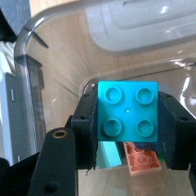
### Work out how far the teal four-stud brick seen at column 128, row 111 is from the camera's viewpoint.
9.8cm

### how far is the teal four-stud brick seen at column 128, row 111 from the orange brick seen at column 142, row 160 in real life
11.2cm

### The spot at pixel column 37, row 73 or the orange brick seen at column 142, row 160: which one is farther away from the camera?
The orange brick seen at column 142, row 160

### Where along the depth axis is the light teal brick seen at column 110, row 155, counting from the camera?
19.6cm

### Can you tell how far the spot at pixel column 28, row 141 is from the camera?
13.5cm

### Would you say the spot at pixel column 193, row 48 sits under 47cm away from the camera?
Yes

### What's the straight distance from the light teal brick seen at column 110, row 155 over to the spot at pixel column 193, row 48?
18.8cm

